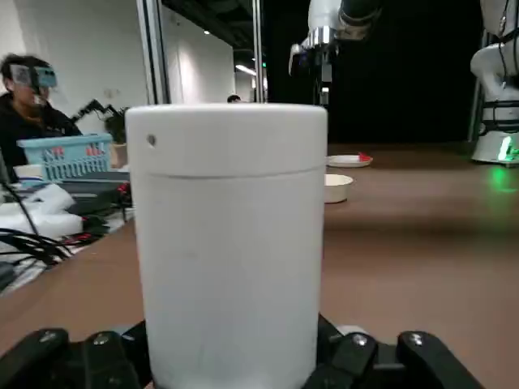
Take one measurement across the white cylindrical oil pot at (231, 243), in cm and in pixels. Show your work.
True size ≈ 5.2 cm
Edges: (137, 246), (322, 246)
Apparent size = 322 - 137 = 185 px
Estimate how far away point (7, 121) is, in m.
1.271
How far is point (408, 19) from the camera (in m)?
1.558
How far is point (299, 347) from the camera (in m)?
0.095
